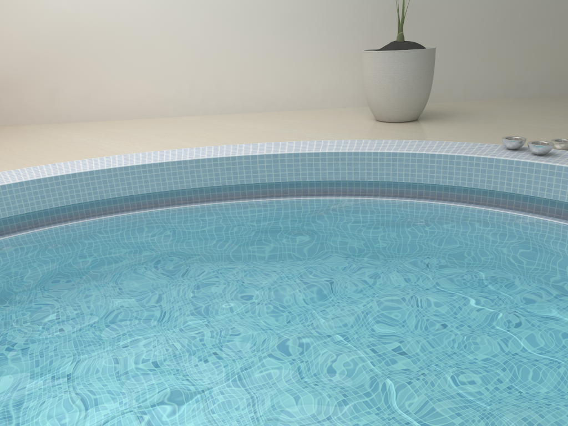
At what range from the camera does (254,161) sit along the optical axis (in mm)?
3336

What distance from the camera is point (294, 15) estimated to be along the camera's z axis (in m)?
5.25

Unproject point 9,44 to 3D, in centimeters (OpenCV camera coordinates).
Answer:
(-296, -181, 530)

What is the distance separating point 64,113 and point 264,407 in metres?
5.01

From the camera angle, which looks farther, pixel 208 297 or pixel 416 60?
pixel 416 60

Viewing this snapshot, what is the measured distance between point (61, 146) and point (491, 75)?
4537mm

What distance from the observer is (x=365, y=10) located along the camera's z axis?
5246 millimetres

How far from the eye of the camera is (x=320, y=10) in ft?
17.2

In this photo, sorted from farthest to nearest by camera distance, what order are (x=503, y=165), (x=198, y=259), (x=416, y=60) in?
(x=416, y=60)
(x=503, y=165)
(x=198, y=259)

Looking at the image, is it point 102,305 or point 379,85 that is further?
point 379,85

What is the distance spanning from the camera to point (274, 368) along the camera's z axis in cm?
172

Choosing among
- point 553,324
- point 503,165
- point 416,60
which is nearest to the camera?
point 553,324

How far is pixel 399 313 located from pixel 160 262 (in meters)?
1.27

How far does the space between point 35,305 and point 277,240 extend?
1245 millimetres

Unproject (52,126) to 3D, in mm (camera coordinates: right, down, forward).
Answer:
(-2563, -961, 5445)

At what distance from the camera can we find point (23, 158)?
3951mm

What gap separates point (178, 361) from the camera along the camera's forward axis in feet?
5.84

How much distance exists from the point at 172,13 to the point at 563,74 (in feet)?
14.3

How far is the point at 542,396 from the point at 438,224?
1436 millimetres

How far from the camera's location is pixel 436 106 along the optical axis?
17.5 feet

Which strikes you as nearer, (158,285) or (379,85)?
(158,285)

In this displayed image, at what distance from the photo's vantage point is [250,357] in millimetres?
1780

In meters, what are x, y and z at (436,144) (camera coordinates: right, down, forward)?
(1.03, -0.46, 3.31)
